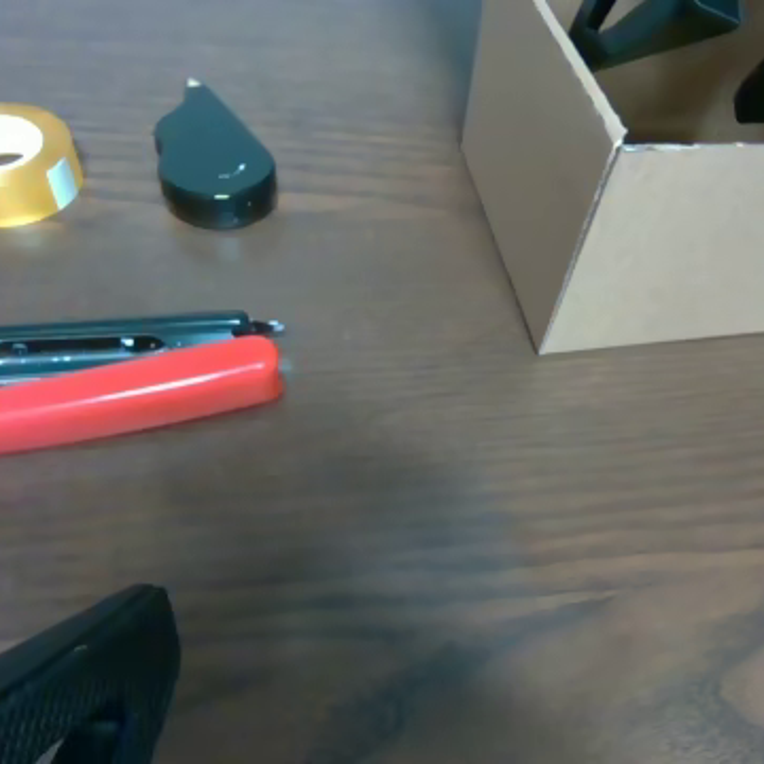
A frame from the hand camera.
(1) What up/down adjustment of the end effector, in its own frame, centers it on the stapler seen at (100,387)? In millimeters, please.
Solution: Go 21 mm down.
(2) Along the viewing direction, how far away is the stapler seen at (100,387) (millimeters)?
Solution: Maybe 209 mm.
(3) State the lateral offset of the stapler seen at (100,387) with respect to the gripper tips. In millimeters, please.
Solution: Probably 117 mm to the left.
